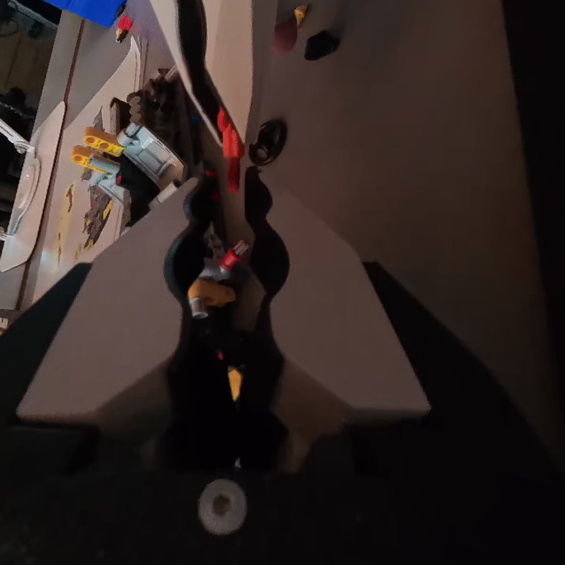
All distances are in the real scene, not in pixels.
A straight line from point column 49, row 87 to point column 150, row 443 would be 28 inches long.
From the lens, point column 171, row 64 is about 11 inches away.
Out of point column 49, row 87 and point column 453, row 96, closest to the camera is point column 453, row 96.
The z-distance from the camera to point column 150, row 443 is 3 inches.
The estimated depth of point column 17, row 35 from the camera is 126 inches.
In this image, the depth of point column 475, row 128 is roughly 5 inches.
